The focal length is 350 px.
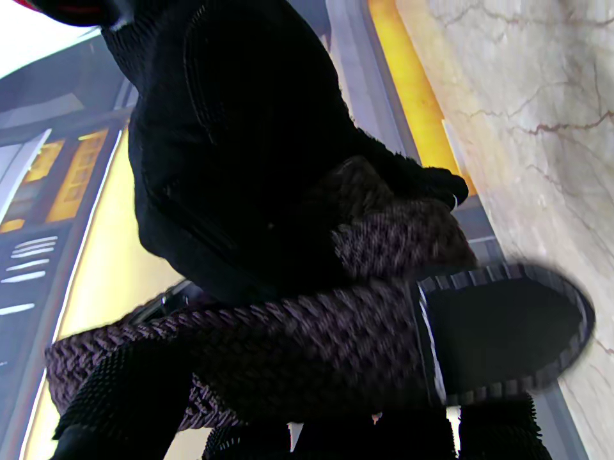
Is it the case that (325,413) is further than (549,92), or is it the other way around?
(549,92)

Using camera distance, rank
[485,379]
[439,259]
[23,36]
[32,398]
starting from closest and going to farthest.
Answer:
[485,379]
[439,259]
[32,398]
[23,36]

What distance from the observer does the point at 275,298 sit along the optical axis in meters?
0.09

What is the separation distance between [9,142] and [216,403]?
104.7 cm

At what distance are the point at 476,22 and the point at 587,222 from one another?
0.784 feet

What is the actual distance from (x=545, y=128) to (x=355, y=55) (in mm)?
531

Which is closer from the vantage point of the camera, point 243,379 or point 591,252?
point 243,379

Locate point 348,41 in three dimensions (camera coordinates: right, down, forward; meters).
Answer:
(0.090, -0.397, 0.744)

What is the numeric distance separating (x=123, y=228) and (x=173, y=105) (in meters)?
0.58

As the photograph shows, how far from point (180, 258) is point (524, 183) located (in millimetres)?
347

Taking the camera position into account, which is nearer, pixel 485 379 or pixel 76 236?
pixel 485 379

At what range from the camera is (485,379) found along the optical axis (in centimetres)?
6.8

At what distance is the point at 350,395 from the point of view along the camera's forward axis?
70 millimetres

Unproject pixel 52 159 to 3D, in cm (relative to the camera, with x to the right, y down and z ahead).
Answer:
(-52.9, -14.7, 77.6)

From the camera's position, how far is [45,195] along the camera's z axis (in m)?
0.71

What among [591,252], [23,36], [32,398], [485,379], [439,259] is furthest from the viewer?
[23,36]

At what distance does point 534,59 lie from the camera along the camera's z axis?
0.855 ft

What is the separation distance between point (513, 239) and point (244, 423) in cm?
41.1

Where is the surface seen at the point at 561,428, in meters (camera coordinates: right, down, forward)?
(0.269, 0.209, 0.339)

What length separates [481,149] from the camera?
17.17 inches

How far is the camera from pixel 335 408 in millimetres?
71

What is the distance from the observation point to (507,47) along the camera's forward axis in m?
0.30

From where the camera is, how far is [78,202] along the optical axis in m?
0.68
